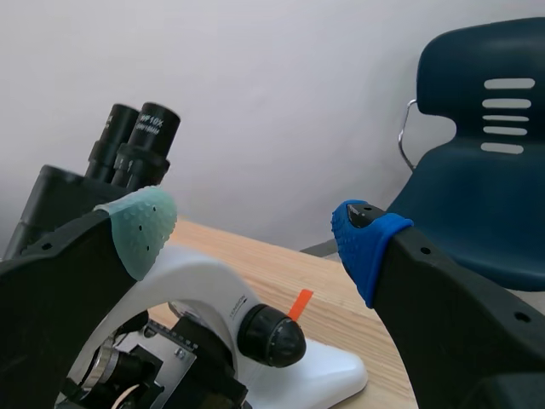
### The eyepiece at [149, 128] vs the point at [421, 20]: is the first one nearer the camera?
yes

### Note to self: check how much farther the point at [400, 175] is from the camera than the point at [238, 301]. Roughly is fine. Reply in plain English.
It's 974mm farther away.

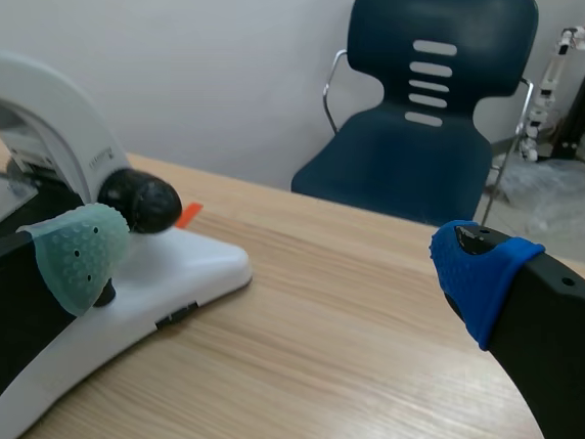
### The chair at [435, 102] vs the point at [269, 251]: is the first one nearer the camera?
no

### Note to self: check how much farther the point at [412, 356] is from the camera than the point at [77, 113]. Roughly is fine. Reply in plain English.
It's 57mm farther away.

